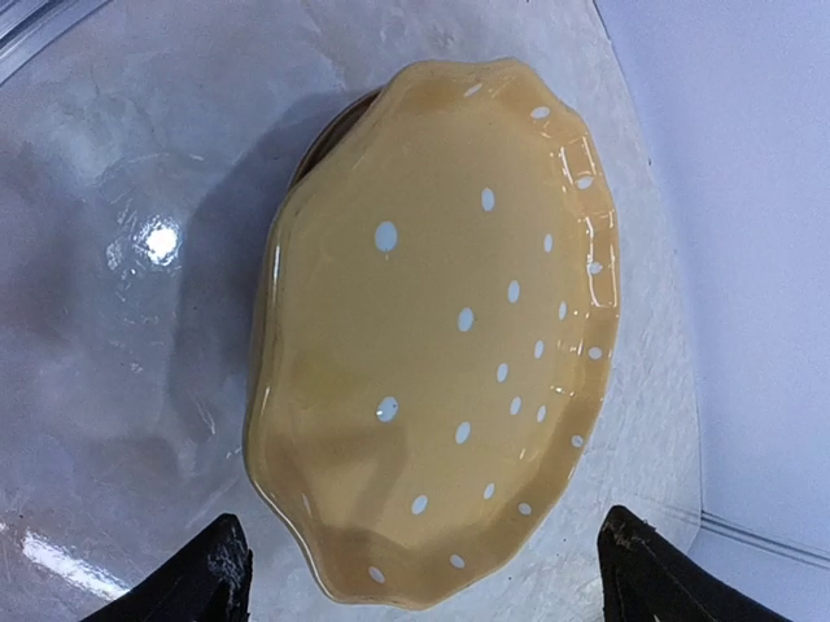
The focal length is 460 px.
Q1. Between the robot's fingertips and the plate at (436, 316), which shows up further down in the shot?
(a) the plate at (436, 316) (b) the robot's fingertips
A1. b

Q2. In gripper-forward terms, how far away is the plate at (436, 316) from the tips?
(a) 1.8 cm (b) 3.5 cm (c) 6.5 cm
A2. c

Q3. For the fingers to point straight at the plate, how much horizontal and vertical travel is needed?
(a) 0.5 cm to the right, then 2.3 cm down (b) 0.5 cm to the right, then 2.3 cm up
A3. b

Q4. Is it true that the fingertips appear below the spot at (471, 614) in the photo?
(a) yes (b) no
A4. b

